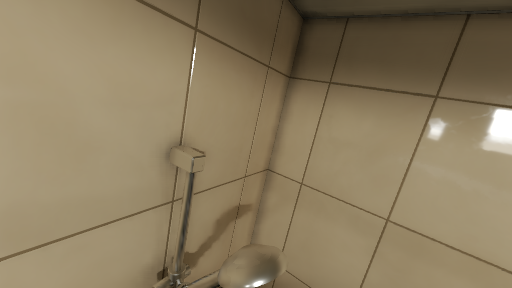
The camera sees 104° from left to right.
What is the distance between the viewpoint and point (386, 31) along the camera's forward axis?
51.2 cm

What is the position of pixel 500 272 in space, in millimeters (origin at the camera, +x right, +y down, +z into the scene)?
(524, 276, 429)

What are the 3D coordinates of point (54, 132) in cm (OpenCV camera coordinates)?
(-23.6, -1.3, 23.5)

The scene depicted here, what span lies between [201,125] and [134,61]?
16.5 centimetres

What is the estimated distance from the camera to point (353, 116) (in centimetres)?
56.7

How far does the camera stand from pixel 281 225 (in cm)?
71.8

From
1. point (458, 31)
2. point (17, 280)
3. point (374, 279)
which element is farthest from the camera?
point (374, 279)

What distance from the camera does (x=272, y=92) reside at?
0.604m

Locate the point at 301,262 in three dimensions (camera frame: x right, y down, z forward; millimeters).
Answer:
(156, 405, 684)

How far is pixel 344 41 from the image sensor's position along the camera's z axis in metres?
0.567

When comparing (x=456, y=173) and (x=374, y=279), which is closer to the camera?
(x=456, y=173)

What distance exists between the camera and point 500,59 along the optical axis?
41.0 centimetres

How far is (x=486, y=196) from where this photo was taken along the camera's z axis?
1.423 ft

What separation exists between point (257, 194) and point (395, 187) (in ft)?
1.373

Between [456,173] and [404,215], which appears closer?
[456,173]

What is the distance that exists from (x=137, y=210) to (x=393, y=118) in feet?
2.014

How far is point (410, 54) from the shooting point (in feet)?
1.603

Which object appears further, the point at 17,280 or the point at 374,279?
the point at 374,279

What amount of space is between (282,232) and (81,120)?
66.1 centimetres

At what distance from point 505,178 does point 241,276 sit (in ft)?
1.870

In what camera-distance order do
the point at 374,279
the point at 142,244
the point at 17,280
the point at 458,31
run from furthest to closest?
the point at 374,279 > the point at 458,31 > the point at 142,244 > the point at 17,280

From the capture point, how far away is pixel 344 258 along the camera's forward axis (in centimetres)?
60.5

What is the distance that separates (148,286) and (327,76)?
69.3 cm
